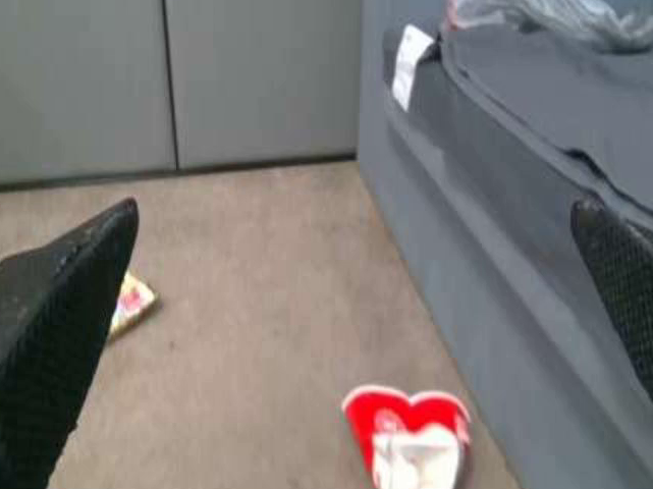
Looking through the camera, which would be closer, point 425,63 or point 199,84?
point 425,63

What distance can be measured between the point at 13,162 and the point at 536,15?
1.091m

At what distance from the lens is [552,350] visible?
0.498 m

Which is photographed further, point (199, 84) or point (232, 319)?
point (199, 84)

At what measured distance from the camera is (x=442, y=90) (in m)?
0.656

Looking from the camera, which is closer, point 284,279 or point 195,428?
point 195,428

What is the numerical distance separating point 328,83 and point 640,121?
0.783m

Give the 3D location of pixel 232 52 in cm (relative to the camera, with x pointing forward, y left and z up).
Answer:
(109.5, 21.3, 32.6)

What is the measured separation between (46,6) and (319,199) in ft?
2.101

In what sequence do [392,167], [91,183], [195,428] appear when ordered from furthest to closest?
[91,183]
[392,167]
[195,428]

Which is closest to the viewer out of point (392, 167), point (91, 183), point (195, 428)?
point (195, 428)

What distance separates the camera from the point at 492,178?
1.856ft

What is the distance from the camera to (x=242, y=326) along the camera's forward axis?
0.806 m

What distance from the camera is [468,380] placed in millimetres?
670

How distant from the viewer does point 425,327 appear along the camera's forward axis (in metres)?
0.815

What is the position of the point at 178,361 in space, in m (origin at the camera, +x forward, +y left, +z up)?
(0.749, 0.224, -0.132)

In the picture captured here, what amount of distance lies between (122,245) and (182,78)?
1059 mm

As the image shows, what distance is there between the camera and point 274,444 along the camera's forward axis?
64.6cm

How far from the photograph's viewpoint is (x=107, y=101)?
108.1 centimetres

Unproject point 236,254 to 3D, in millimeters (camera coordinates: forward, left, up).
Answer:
(948, 173, -14)

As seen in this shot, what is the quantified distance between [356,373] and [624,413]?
38.6 cm

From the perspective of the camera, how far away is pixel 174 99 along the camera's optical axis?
1109 mm

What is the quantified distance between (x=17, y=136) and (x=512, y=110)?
3.402 feet
